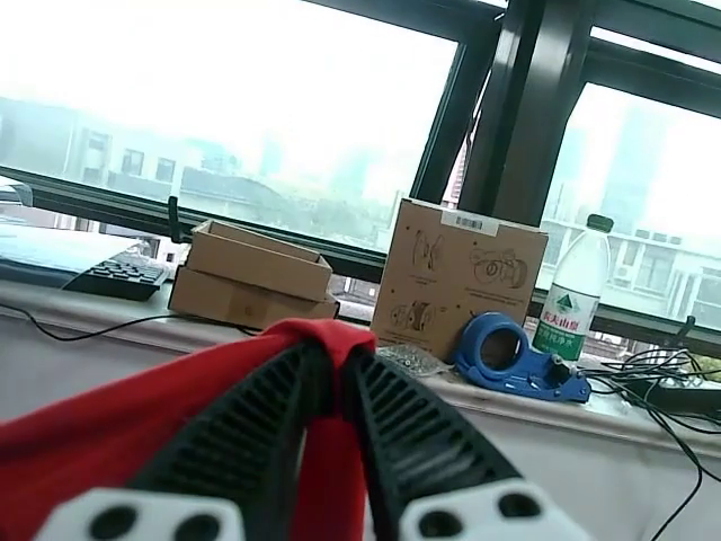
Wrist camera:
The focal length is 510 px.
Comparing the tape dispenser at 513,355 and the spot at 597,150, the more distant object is the spot at 597,150.
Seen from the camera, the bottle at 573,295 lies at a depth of 0.703 m.
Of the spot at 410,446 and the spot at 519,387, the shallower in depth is the spot at 410,446.
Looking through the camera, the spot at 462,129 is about 0.953 m away.
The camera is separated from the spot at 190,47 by 0.980 m.
